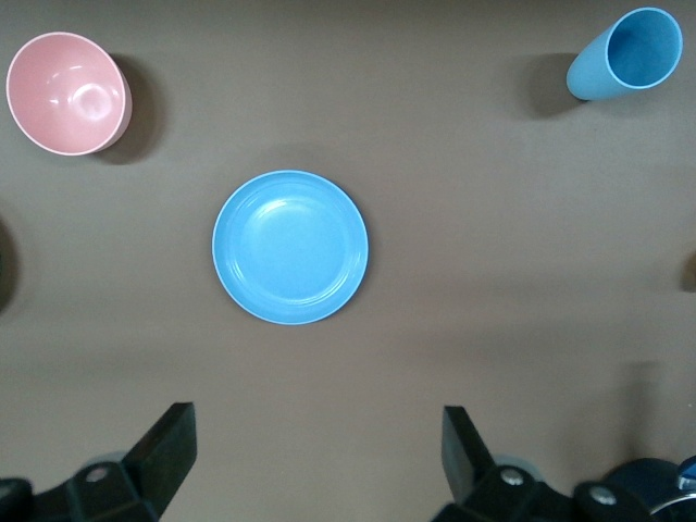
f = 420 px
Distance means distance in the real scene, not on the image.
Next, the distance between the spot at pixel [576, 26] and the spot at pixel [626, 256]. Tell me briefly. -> About 302 mm, straight-line.
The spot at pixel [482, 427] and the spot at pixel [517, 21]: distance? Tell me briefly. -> My estimate is 542 mm.
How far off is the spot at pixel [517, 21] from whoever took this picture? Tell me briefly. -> 519 mm.
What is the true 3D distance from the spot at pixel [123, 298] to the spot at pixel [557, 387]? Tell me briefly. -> Roughly 613 mm.
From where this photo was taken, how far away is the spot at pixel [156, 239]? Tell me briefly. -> Roughly 558 mm.
